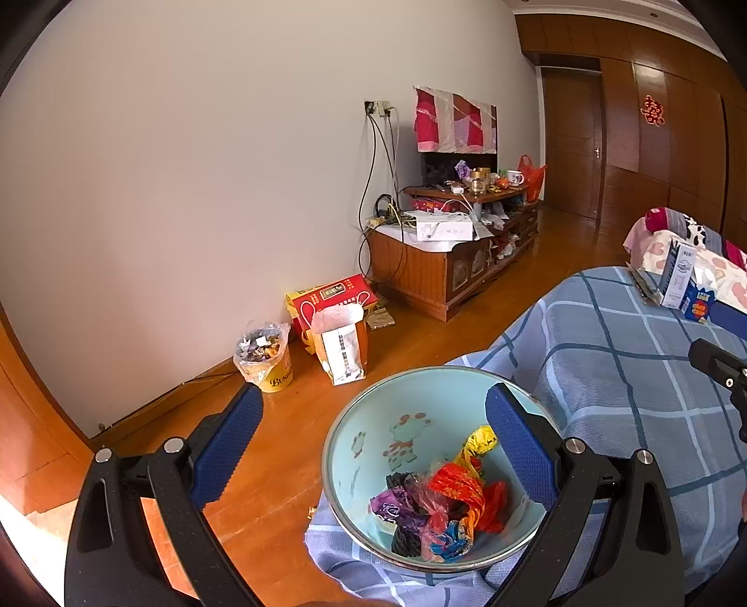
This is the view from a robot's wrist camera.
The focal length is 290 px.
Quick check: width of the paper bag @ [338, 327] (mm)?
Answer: 195 mm, roughly.
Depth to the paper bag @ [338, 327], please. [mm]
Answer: About 1028 mm.
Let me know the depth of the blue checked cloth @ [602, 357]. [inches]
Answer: It's roughly 10.6 in from the lens.
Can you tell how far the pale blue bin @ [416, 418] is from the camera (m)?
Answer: 0.348 m or so.
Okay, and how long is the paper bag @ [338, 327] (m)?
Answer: Approximately 0.307 m.
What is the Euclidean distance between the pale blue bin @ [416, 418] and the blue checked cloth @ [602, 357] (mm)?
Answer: Just about 255 mm.
